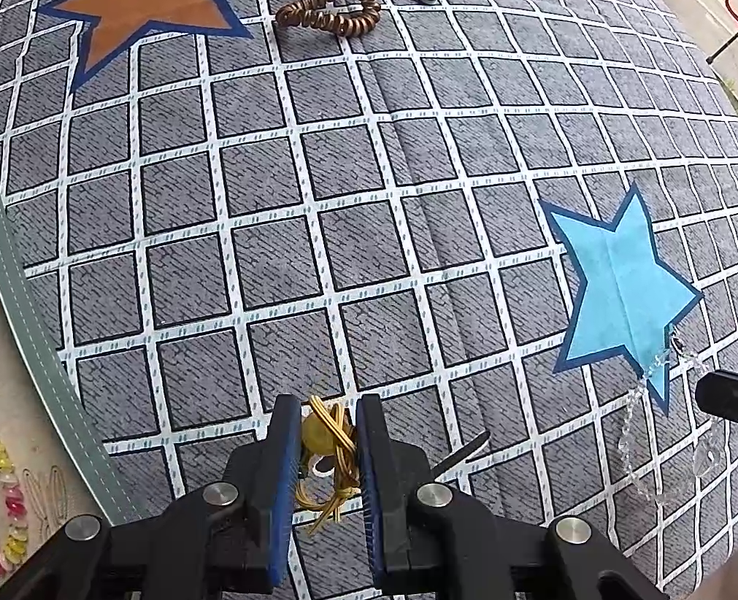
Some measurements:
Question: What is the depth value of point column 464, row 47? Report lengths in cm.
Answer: 24.5 cm

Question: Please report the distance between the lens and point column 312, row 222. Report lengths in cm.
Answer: 20.0 cm

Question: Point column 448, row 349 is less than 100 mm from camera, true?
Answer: no

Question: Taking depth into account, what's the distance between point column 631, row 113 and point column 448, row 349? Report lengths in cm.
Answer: 23.0 cm

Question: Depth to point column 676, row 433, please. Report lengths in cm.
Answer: 21.4 cm

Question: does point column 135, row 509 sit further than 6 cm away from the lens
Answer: yes

